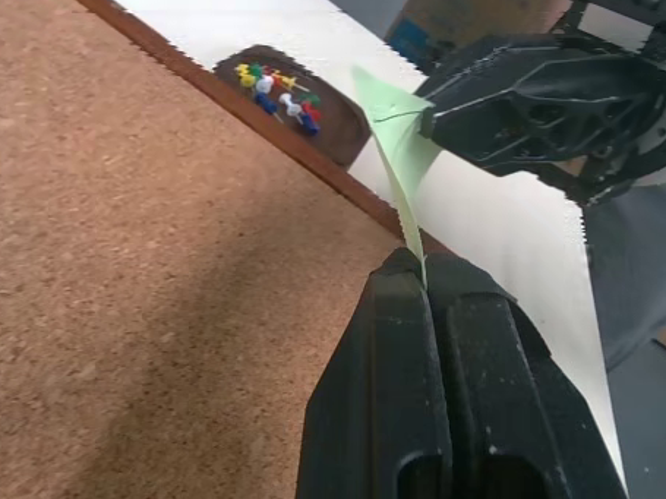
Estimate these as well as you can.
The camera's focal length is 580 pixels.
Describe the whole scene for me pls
Two black robot grippers are holding a pale green piece of paper between them near the edge of a wood-framed corkboard. A dark dish of colourful pushpins sits on the white table beside the board. Part of the floor and some background clutter are visible past the table.
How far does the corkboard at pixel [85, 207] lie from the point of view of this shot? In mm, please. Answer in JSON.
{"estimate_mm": 189}
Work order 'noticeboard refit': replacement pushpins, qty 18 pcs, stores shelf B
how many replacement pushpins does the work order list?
The work order lists 18 pcs of replacement pushpins.
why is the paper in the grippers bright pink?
It's not pink, it's pale green.
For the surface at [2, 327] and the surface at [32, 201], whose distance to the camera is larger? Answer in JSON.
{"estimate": "surface at [32, 201]"}
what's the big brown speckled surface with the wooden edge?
It's a corkboard with a wooden frame.
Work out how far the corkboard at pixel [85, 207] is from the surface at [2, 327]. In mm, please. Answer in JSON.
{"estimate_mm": 52}
